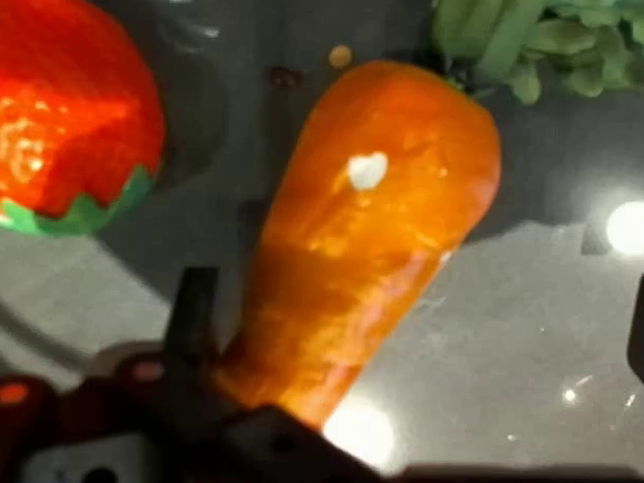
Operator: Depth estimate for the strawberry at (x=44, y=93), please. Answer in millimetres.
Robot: 133 millimetres.
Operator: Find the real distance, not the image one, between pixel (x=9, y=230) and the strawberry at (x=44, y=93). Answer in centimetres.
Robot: 6.5 centimetres.
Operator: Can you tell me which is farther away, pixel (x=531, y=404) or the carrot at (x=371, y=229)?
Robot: Pixel (x=531, y=404).
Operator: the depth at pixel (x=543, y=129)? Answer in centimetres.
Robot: 18.6 centimetres.
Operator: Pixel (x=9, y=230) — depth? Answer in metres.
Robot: 0.187 metres.
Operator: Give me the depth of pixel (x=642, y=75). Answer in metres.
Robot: 0.166 metres.
